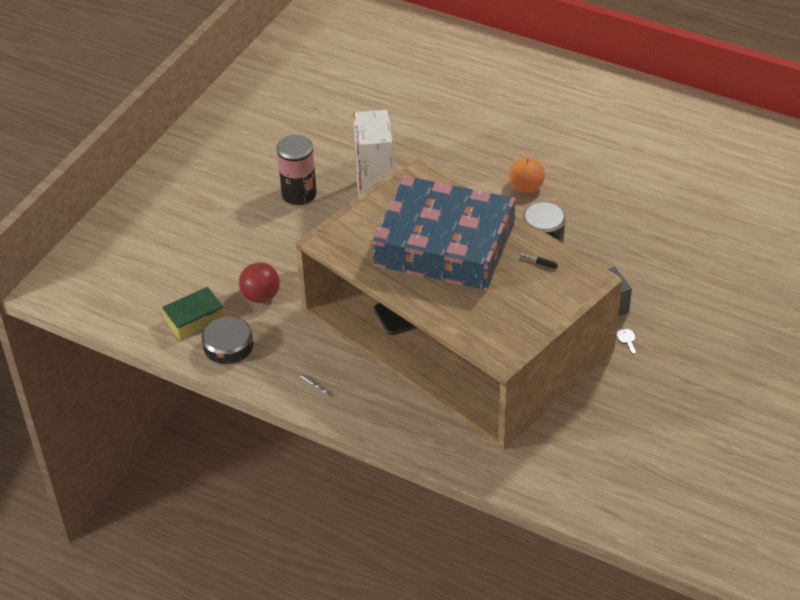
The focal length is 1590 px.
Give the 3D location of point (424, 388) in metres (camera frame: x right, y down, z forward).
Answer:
(0.040, 0.146, 2.621)

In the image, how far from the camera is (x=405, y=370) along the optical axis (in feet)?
8.69

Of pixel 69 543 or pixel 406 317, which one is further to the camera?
pixel 69 543

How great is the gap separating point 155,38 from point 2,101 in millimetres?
470

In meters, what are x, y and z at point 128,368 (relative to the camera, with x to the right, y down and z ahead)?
(-0.560, 0.141, 3.288)

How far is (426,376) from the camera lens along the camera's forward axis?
2639 millimetres

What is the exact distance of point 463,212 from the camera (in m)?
2.60

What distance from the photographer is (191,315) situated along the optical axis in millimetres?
2716

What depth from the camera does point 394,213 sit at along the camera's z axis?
102.41 inches

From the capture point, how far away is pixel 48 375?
301.9 centimetres

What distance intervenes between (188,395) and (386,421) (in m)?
1.09

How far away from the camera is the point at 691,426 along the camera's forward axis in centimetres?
256.7

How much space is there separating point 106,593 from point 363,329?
91.3 centimetres

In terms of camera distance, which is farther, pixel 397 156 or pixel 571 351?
pixel 397 156

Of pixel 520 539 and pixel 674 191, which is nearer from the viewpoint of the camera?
pixel 674 191

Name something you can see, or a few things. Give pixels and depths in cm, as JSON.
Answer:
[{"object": "box", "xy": [444, 232], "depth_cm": 256.8}]

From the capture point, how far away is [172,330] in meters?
2.74

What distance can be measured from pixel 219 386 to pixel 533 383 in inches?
20.89
